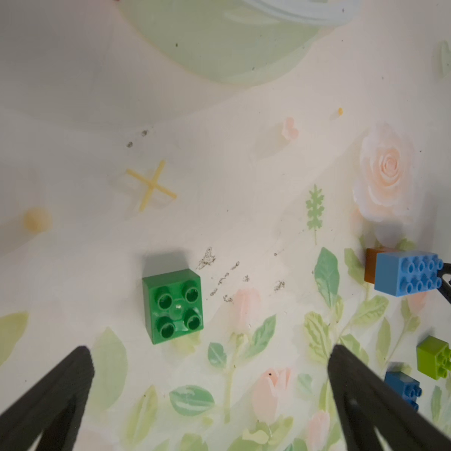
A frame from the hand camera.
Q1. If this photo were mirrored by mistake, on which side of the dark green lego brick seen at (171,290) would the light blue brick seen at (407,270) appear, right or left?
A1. left

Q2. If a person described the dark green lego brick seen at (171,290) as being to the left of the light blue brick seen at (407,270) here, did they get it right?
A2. yes

